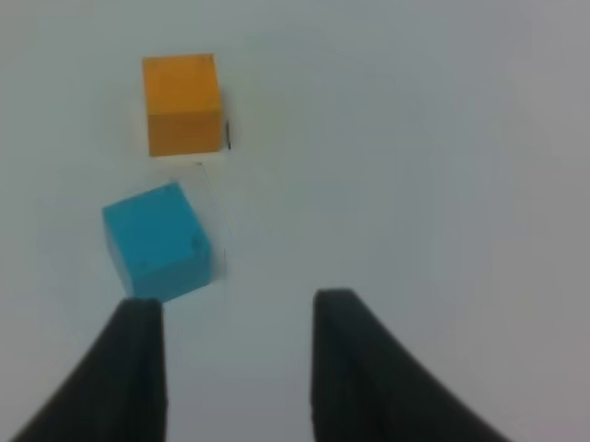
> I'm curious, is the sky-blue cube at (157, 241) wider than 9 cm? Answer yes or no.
No
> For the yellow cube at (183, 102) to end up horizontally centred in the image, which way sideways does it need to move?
right
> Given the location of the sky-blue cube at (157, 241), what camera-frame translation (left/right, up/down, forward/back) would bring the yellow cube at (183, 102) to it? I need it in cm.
1.1 to the left / 6.7 down / 5.1 back
